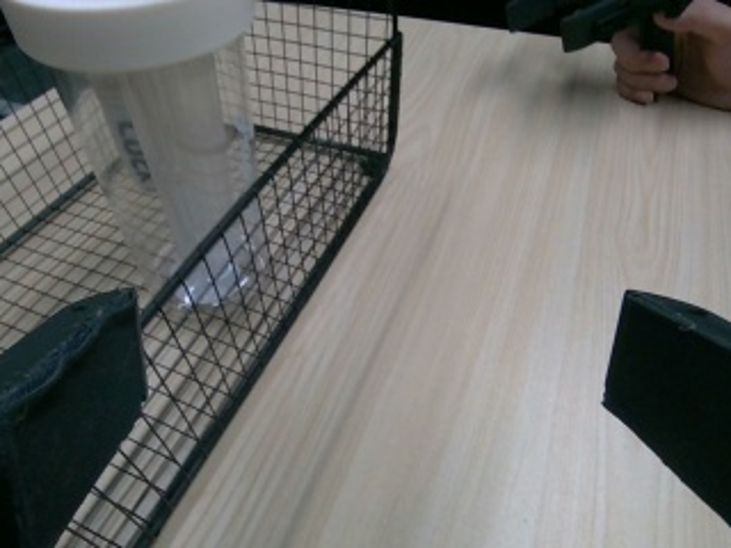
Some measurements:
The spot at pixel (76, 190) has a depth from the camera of 36 centimeters.
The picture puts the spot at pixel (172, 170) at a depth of 19 centimeters.
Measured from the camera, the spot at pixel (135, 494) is 21 centimeters away.
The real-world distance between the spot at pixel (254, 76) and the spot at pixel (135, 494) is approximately 40 centimeters.
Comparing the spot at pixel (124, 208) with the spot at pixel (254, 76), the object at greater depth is the spot at pixel (254, 76).
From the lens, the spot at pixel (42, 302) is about 29 centimeters away.
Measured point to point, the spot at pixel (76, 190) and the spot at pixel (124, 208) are 19 centimeters apart.
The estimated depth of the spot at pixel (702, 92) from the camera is 43 centimeters.
